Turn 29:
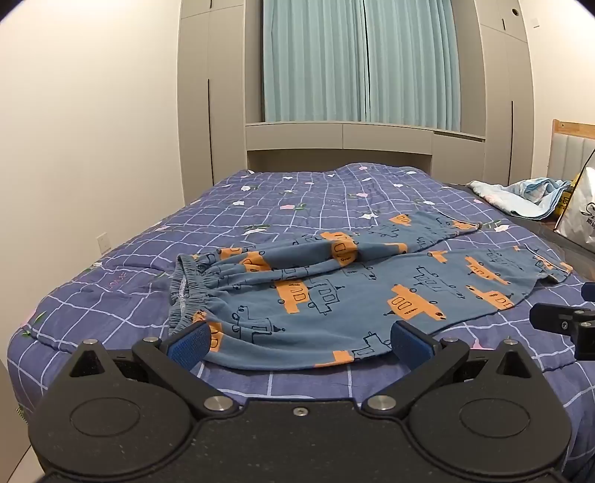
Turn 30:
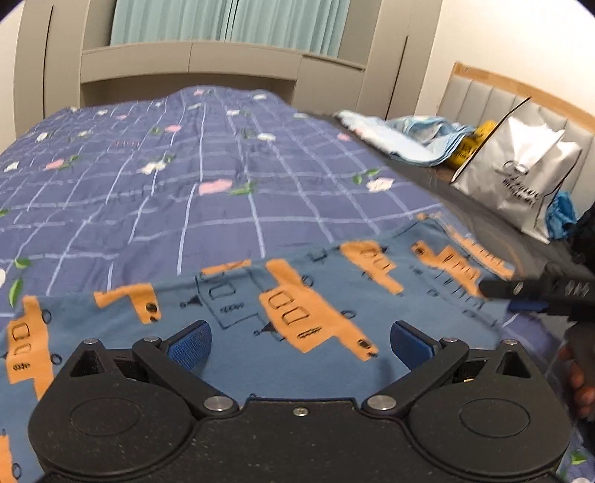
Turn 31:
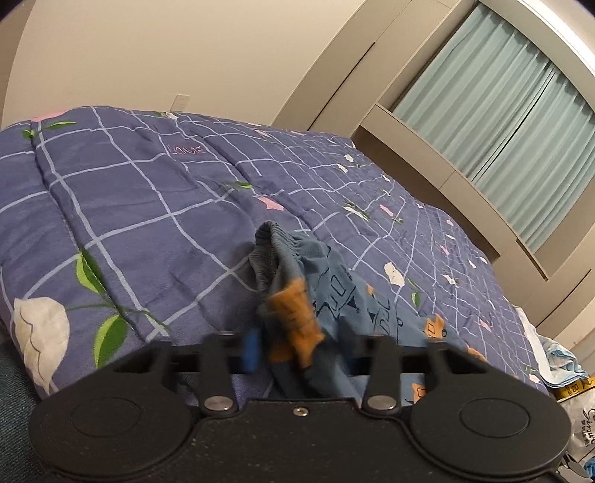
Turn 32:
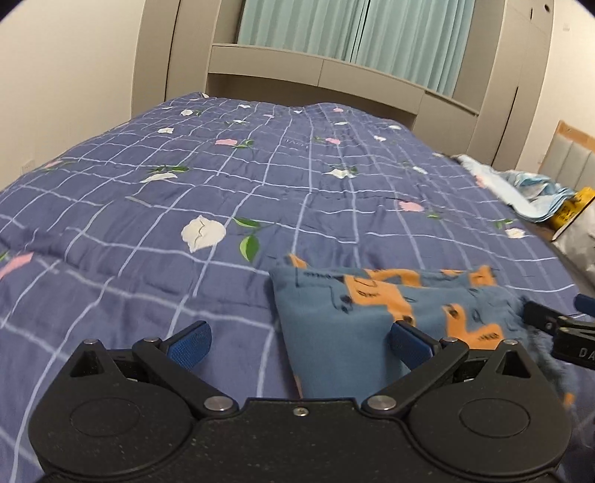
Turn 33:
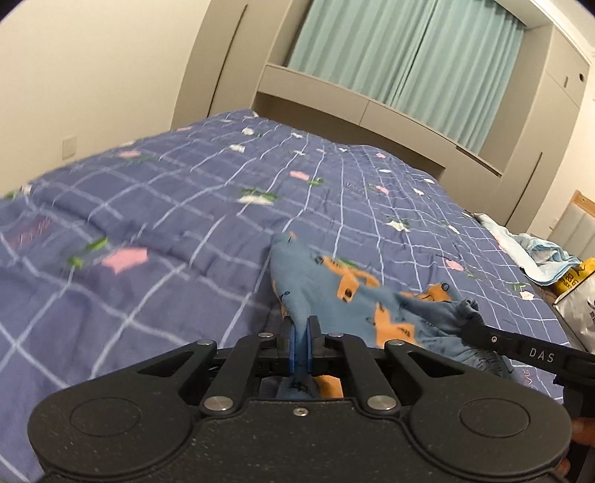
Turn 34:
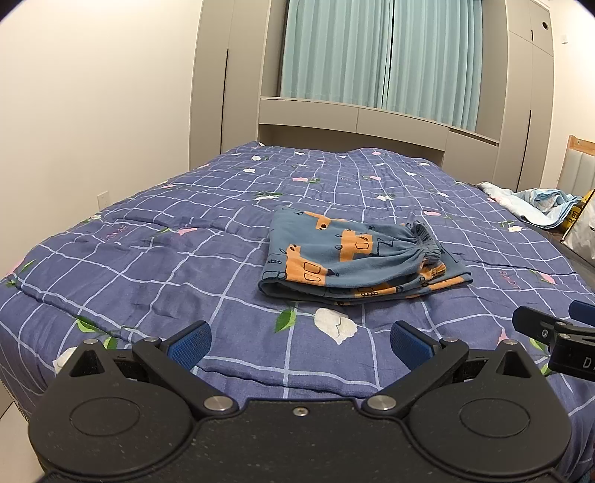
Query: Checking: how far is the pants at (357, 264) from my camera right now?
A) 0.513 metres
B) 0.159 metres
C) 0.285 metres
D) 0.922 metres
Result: C
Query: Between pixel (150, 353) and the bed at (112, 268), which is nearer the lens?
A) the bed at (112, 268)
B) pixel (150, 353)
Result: B
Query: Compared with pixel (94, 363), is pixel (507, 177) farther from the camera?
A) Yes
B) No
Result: A
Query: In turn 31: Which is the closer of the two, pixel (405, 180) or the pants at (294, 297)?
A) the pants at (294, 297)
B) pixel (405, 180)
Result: A
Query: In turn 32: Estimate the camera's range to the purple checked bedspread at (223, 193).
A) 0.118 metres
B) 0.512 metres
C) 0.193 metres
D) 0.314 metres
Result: D
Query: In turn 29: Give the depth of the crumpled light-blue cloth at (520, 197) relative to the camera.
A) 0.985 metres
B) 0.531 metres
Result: A
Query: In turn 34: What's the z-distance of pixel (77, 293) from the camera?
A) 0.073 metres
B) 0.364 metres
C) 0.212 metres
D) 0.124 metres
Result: C
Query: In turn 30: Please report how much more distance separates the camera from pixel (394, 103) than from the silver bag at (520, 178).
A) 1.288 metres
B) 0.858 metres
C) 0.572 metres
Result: A
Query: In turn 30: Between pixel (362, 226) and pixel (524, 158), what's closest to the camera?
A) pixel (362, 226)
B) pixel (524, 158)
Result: A
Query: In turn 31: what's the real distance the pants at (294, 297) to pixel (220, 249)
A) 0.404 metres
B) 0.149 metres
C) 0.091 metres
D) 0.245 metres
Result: C
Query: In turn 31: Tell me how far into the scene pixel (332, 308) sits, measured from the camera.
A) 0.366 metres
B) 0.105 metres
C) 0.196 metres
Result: C
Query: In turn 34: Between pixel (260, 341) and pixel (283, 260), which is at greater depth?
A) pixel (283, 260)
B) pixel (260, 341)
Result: A
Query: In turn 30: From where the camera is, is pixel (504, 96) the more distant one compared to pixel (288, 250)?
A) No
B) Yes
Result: B
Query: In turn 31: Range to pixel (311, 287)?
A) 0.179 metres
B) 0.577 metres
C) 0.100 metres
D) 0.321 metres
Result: A
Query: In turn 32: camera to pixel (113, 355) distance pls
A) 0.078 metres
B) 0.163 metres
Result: A
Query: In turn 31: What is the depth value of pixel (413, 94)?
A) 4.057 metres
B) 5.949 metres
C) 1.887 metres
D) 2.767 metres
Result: C
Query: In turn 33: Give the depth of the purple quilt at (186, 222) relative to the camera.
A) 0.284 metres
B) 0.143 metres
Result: A
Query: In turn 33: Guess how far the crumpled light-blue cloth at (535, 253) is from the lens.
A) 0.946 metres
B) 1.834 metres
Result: A
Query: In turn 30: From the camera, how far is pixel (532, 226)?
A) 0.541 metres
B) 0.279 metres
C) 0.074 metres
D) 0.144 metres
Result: A
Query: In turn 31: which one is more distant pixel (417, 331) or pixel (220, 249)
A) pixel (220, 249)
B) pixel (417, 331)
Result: B
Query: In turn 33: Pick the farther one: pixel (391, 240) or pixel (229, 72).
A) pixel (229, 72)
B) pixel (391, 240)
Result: A
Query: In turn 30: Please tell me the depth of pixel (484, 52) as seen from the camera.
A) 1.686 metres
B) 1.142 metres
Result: B
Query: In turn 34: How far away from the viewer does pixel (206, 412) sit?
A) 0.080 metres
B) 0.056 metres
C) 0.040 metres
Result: B
